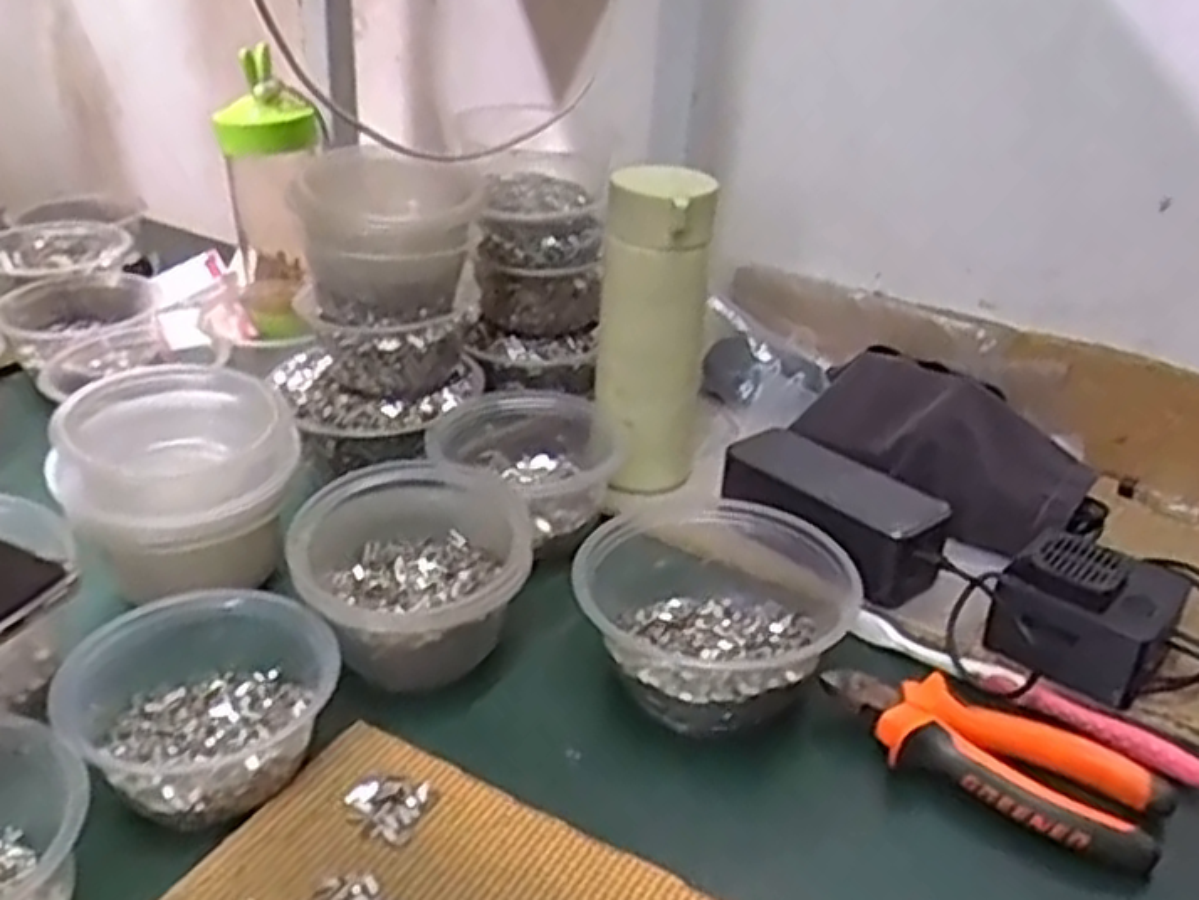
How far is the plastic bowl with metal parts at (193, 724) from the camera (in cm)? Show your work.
Edges: (48, 691), (334, 691)
Actual size parallel to the image plane ~ 12.8 cm
Size in pixels = 334 - 48 = 286 px
Focal length ~ 1090 px
Depth = focal length * actual size / size in pixels = 1090 * 12.8 / 286 = 48.8 cm
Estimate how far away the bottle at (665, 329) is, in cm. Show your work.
Edges: (665, 165), (634, 494)
Actual size parallel to the image plane ~ 20.3 cm
Size in pixels = sqrt((665 - 634)**2 + (494 - 165)**2) = 330 px
Depth = focal length * actual size / size in pixels = 1090 * 20.3 / 330 = 67.1 cm
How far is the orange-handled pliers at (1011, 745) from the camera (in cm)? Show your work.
Edges: (820, 674), (1158, 831)
Actual size parallel to the image plane ~ 17.0 cm
Size in pixels = sqrt((1158 - 820)**2 + (831 - 674)**2) = 373 px
Depth = focal length * actual size / size in pixels = 1090 * 17.0 / 373 = 49.7 cm
